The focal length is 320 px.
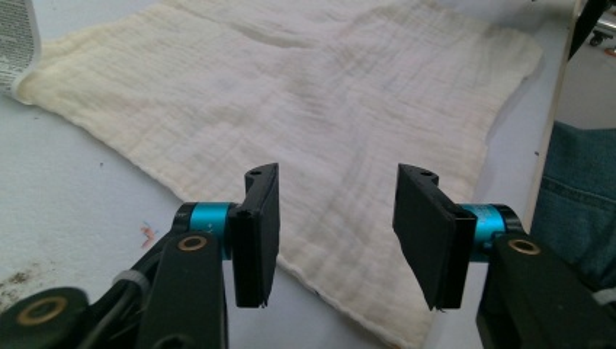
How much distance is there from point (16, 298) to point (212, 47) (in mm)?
192

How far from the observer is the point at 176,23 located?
25.9 centimetres

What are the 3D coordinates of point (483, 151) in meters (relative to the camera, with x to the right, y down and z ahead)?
(0.108, -0.014, 0.195)

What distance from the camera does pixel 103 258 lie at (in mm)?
137

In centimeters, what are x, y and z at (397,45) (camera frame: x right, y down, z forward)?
(7.4, -10.7, 26.1)

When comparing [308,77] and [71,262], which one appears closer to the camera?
[71,262]

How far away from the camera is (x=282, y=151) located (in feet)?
0.597

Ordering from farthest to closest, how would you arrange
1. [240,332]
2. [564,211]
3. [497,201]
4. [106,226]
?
[564,211] → [497,201] → [106,226] → [240,332]

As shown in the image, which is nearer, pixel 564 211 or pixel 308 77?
pixel 308 77

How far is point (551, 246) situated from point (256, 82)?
0.299 m

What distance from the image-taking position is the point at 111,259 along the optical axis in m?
0.137

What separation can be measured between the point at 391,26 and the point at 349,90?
4.17 inches

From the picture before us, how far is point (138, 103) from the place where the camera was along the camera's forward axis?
0.647ft

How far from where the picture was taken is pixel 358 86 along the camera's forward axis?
0.224m

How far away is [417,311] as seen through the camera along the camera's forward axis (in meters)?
0.134

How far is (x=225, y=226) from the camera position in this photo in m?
0.077

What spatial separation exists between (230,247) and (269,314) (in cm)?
6.5
